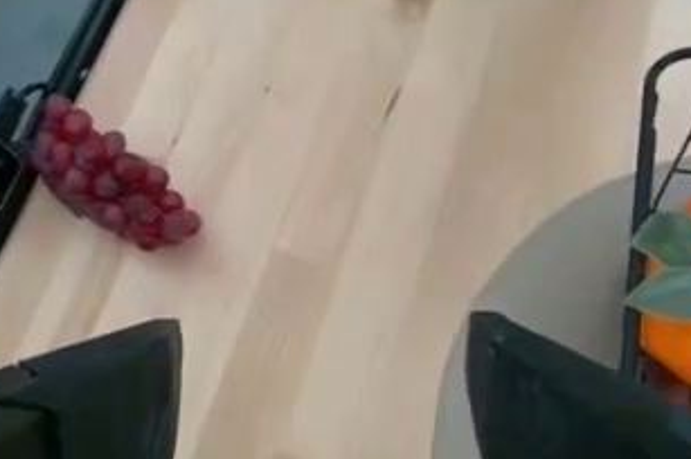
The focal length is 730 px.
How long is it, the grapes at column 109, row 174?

About 12.5 centimeters.

